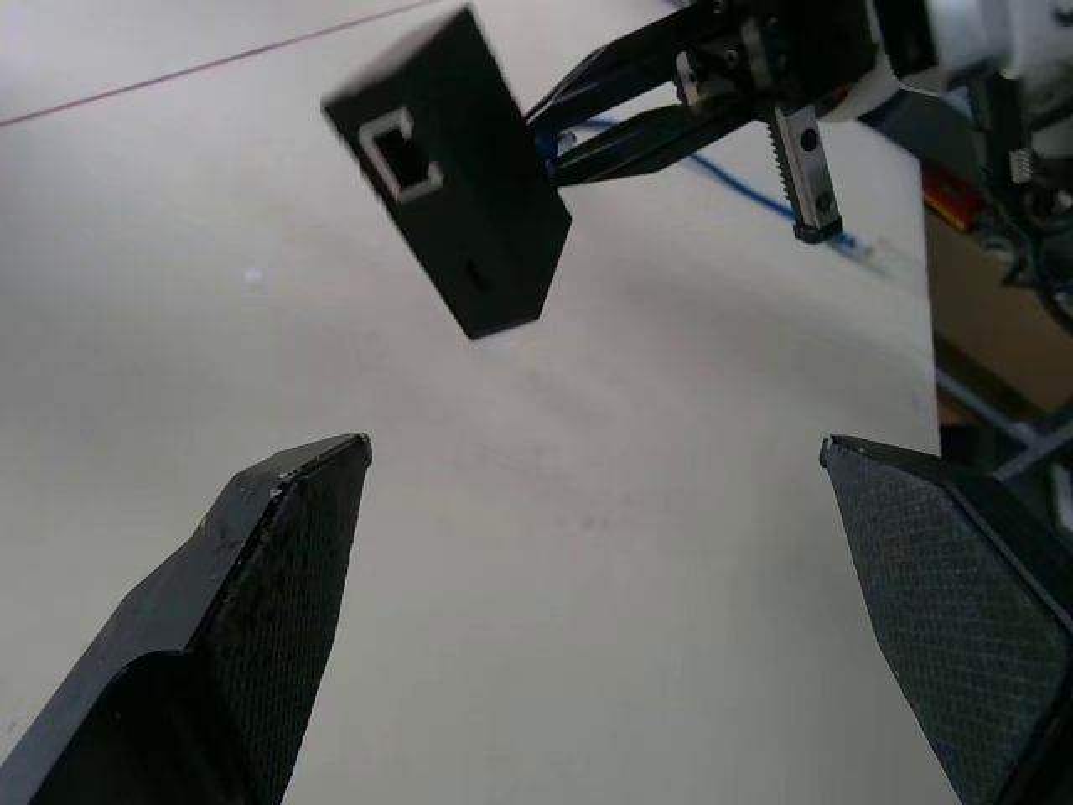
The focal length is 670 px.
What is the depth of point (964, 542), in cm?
6.8
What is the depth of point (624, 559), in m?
0.22
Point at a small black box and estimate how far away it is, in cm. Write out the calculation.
Location: (430, 121)
Endpoints: (392, 49), (527, 321)
Size in the image = √((527 - 392)² + (321 - 49)²) = 304 px
True size ≈ 6.1 cm
Distance = focal length · true size / size in the image = 670 · 6.1 / 304 = 13.4 cm
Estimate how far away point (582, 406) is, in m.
0.25
